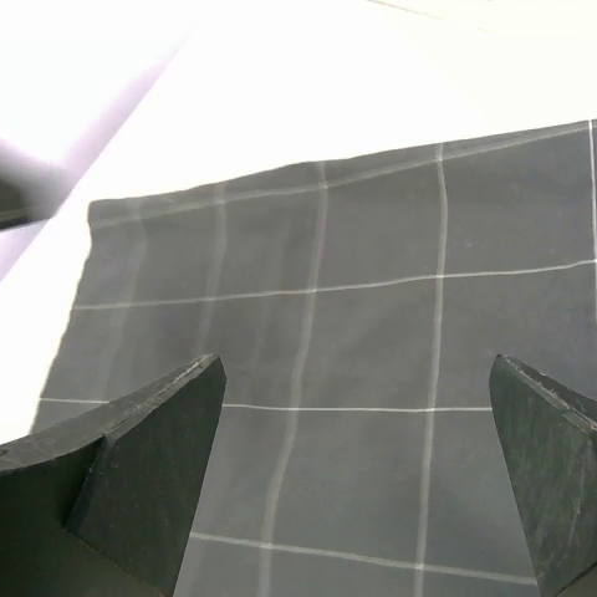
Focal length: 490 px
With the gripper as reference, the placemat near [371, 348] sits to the right.
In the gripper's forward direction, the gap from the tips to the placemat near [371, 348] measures 110 mm.
